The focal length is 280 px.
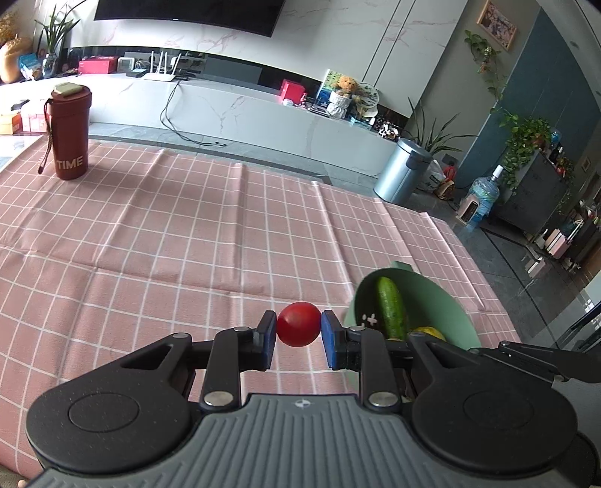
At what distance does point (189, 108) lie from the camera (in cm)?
138.8

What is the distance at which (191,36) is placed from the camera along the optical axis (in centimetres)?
125.4

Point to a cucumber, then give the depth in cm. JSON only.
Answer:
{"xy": [391, 308], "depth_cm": 30.4}

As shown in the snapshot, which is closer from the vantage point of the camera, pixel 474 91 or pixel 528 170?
pixel 474 91

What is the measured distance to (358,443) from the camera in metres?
0.046

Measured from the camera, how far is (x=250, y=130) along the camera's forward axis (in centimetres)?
156.7

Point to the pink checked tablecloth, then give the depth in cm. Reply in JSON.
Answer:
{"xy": [169, 233], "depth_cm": 35.9}

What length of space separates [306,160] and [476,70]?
1658mm

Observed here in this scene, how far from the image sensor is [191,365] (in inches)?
3.39

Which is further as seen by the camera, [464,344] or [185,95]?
[185,95]

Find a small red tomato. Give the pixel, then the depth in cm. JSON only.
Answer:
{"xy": [299, 324], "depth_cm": 14.8}

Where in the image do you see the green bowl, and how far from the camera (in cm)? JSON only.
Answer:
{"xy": [451, 300], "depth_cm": 34.0}

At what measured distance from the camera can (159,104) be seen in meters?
1.320

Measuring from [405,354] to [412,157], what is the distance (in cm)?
163.4

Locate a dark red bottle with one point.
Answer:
[71, 131]

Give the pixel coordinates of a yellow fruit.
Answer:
(429,331)

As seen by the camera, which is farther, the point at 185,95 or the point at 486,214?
the point at 486,214

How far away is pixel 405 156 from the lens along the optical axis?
151.2 centimetres

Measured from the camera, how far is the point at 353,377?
0.906 feet

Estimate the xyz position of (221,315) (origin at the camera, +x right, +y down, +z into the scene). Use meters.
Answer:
(-0.090, 0.073, 0.300)

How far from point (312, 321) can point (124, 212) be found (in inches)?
13.78

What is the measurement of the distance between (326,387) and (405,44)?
6.860 ft

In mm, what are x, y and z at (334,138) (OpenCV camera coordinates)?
(207, -720, 1694)
